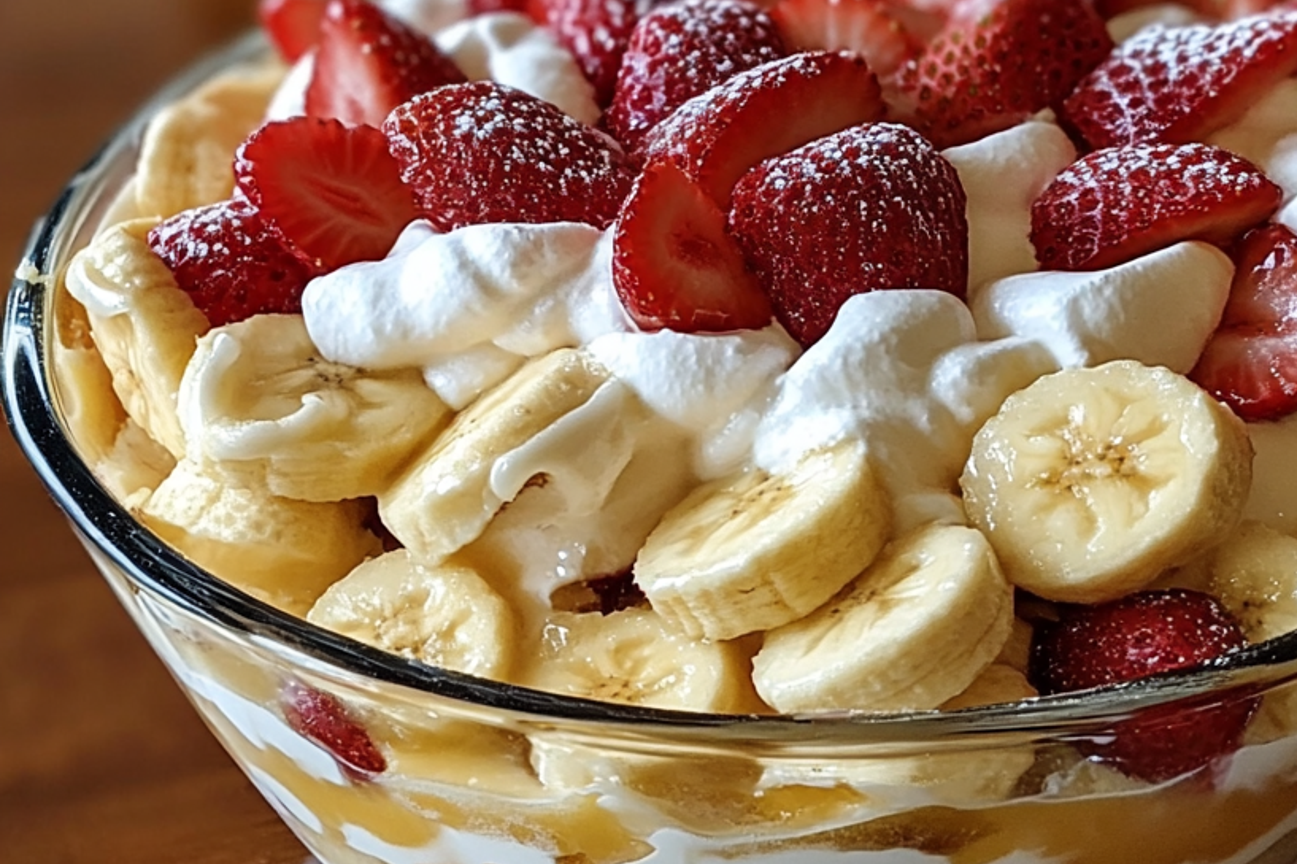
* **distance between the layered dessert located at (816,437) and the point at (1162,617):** 0.05 m
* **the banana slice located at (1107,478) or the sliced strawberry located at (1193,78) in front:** the banana slice
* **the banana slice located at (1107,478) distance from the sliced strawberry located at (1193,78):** 0.08 m
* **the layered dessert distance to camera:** 0.34 m
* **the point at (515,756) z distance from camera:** 0.32 m
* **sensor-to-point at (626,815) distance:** 0.31 m
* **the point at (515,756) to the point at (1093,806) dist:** 0.06 m
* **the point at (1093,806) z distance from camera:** 0.31 m
